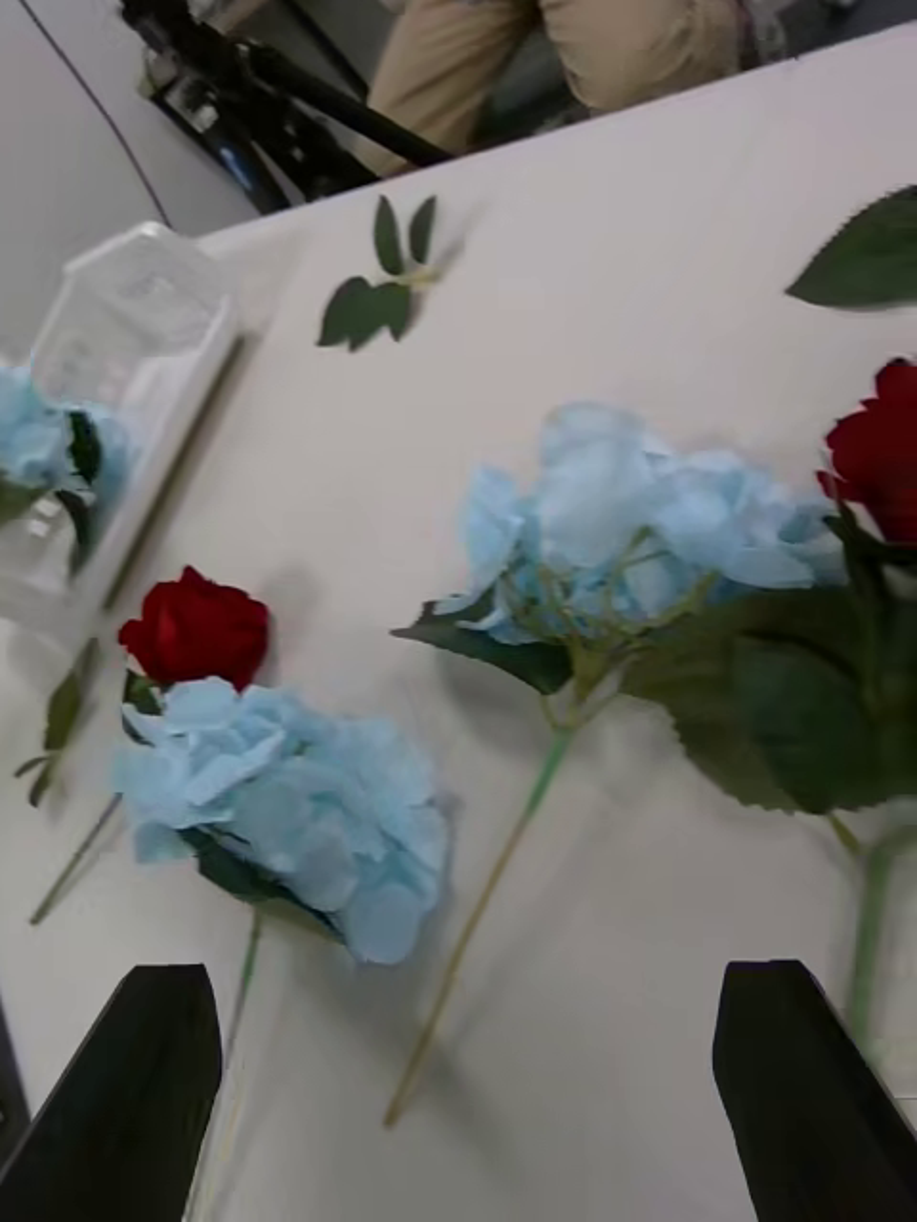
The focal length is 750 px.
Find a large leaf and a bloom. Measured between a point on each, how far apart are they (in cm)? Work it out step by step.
Large leaf: pixel (879, 252), depth ≈ 29.2 cm
Bloom: pixel (191, 625), depth ≈ 44.9 cm
Difference across the image ≈ 35.6 cm
Depth difference = 44.9 − 29.2 = 15.7 cm
Total distance = √(difference across the image² + depth difference²) = √(35.6² + 15.7²) = 38.9 cm
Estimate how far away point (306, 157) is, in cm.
107.8
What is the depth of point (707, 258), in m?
0.360
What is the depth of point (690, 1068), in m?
0.235
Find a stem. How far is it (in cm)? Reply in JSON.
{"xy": [526, 816], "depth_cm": 30.0}
